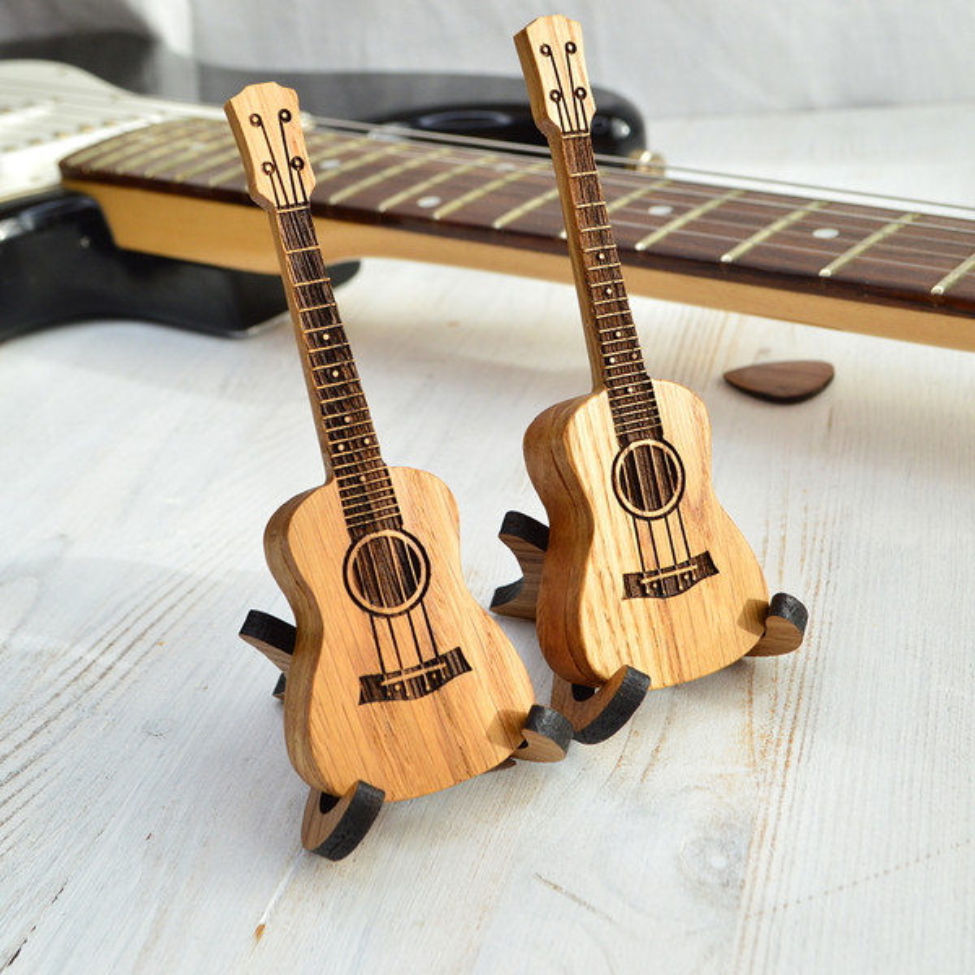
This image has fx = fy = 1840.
**What does the guitar neck near (314, 304) measure lengthwise (centimeters)? Just the number.**
10.0

**For my lab report, what is the width of the carved soundhole rosette near (649, 478) (centimeters)? Just the number.**
1.8

**longest dimension the wooden guitar ornament near (369, 566)
[centimeters] Just the number.**
16.0

**At what distance from the camera does the dark wooden guitar stand near (364, 798) appear (centimeters)? Just the number.**
39.0

**What is the distance between the camera and the carved soundhole rosette near (649, 478) (centimeters)? Just the number.**
43.3

**How broad is the dark wooden guitar stand near (364, 798) (centimeters)? Just the number.**
6.3

**I'd like to know the width of the wooden guitar ornament near (369, 566). [centimeters] Just the number.**
4.9

